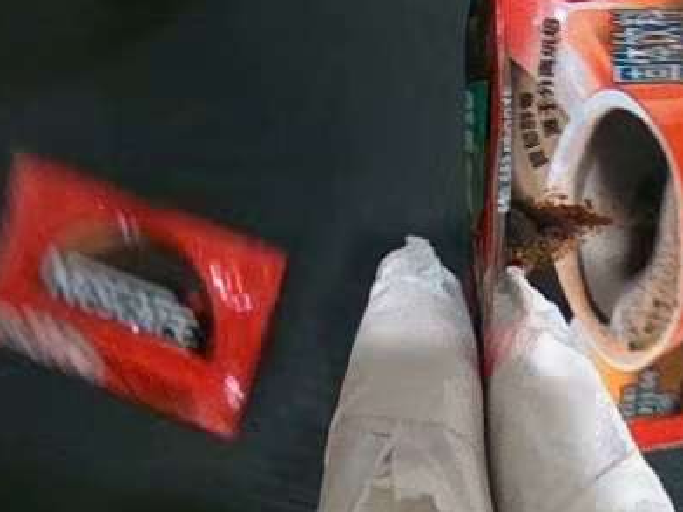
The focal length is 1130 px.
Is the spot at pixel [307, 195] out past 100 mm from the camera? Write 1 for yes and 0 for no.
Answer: 1
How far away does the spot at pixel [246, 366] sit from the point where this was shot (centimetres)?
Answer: That's 25.0 cm.
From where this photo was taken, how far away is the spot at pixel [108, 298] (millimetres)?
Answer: It's roughly 255 mm from the lens.
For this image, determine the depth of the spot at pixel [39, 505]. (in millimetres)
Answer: 263 mm.
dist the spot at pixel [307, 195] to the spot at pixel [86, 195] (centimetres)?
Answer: Close to 5.1 cm.
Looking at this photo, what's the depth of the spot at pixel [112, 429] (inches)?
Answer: Approximately 10.2 in.
